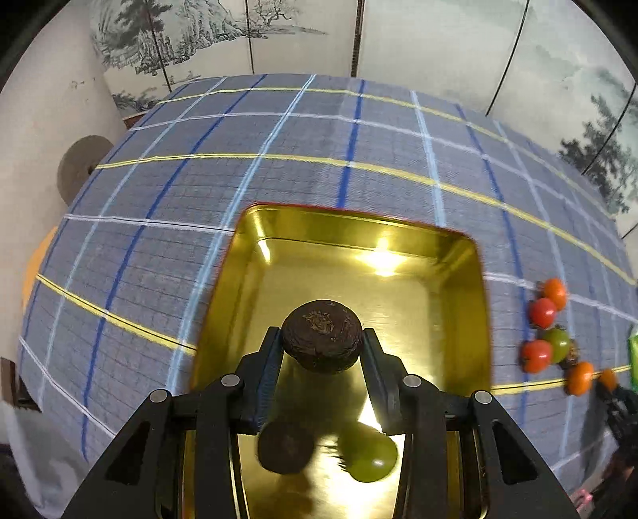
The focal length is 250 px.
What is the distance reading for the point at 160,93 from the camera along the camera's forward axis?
2.779 ft

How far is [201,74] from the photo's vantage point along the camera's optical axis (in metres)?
0.78

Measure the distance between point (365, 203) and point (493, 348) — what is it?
184 mm

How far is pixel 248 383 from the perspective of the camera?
0.255ft

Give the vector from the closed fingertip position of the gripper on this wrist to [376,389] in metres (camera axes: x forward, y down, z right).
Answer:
(-0.052, 0.008, 0.020)

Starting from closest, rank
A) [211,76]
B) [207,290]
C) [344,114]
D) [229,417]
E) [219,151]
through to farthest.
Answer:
[229,417]
[207,290]
[219,151]
[344,114]
[211,76]

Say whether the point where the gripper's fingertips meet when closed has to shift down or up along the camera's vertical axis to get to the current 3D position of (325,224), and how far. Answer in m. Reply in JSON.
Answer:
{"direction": "up", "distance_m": 0.068}

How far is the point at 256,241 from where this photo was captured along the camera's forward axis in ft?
0.64

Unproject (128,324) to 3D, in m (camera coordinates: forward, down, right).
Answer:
(0.169, 0.050, -0.174)

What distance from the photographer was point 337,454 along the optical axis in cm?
13.6

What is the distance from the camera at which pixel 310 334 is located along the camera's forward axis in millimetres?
108

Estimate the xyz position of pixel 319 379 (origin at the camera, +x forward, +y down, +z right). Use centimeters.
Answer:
(16.0, 7.7, 0.0)

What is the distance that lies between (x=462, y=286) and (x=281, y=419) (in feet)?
0.56

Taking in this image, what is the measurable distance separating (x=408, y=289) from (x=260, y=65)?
1085mm

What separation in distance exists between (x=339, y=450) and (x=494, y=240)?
252 mm

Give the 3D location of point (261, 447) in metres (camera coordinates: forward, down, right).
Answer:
(0.114, 0.105, -0.035)

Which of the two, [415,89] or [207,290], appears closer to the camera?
[207,290]

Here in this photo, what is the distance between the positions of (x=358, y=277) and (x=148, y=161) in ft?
1.08

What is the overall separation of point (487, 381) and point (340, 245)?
0.15m

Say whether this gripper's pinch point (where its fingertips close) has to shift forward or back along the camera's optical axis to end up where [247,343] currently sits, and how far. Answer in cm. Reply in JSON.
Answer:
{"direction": "forward", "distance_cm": 3.9}

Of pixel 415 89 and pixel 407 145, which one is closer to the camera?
pixel 407 145

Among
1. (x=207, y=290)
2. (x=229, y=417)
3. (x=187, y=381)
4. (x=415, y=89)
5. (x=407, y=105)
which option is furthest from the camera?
(x=415, y=89)

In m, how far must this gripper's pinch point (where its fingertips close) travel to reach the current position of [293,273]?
0.07

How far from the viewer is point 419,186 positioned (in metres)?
0.25

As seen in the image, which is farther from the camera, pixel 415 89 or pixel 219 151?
pixel 415 89

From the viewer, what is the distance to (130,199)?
0.767 feet

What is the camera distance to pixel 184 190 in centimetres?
23.7
